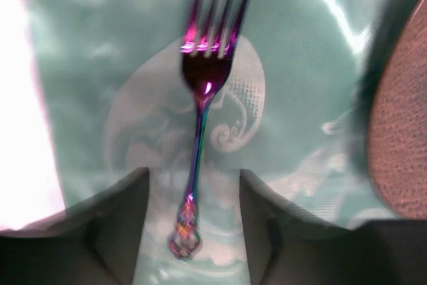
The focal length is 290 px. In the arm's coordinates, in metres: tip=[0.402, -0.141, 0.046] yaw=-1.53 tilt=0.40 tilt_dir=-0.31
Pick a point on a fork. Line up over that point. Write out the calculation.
Fork: at (200, 118)
Going straight down, the gripper lands at: (188, 150)
Offset right in the image ≈ 0.007 m
Offset up in the image ≈ 0.022 m
Image right, in the arm's axes = (cos(yaw), sin(yaw)) = (cos(-1.53), sin(-1.53)) = (0.041, -0.999)
Image up, in the arm's axes = (-sin(yaw), cos(yaw)) = (0.999, 0.041)
Move = offset right × image right + offset up × image up = 0.007 × (0.041, -0.999) + 0.022 × (0.999, 0.041) = (0.022, -0.006) m
Target = tip + move = (0.402, -0.141) + (0.022, -0.006) = (0.424, -0.147) m
Distance to move = √(0.022² + (-0.006)²) = 0.023 m
Lined up already (within 0.02 m)? 0.023 ≥ 0.02, so no
